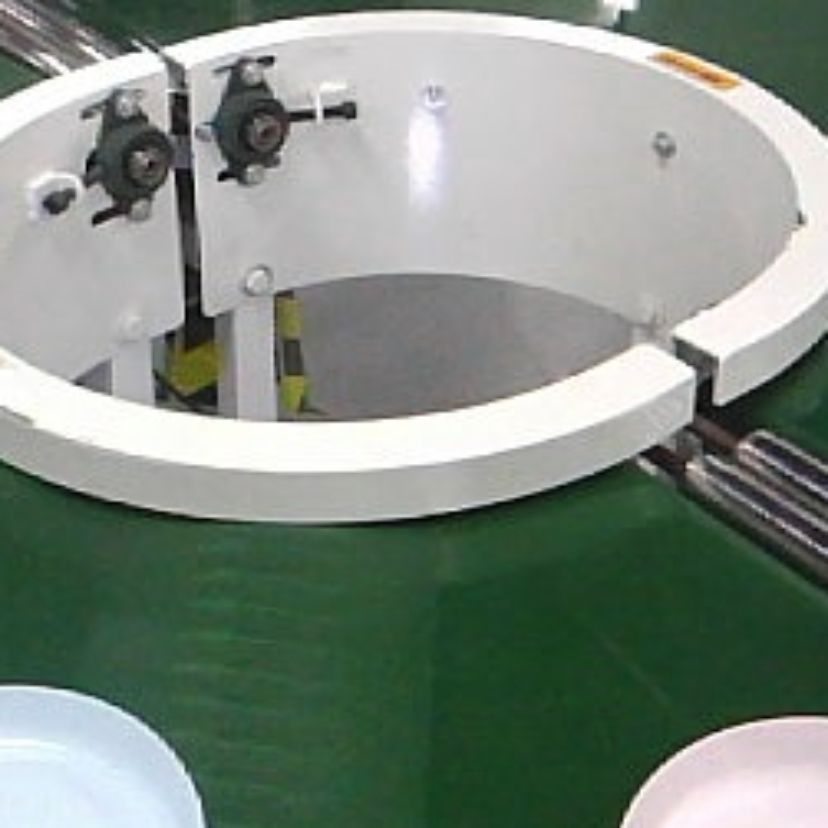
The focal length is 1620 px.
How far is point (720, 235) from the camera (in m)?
1.215
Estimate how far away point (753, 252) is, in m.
1.173
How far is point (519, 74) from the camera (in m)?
1.312
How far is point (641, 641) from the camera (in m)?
0.744
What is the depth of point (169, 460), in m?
0.803
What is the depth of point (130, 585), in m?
0.776
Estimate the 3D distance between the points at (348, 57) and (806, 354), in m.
0.516
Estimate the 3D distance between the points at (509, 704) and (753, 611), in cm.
13.2
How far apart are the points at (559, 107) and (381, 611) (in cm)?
62.2
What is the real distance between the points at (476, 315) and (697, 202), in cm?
126.9
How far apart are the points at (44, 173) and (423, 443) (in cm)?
46.4
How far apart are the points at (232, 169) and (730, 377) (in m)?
0.536
